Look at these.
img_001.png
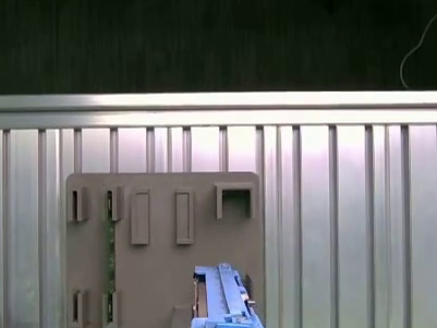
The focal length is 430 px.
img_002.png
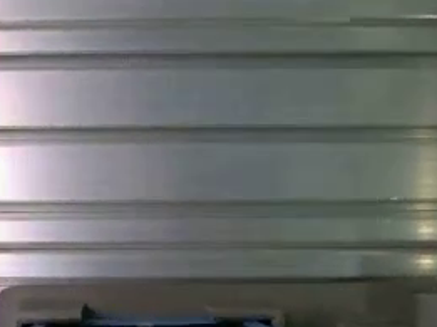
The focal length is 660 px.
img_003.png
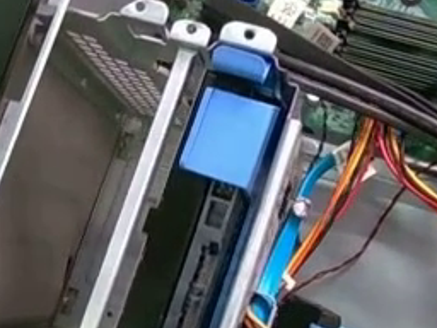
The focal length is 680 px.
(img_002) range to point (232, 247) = 0.353 m
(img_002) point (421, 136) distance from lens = 0.376 m
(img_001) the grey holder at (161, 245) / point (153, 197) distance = 0.051 m
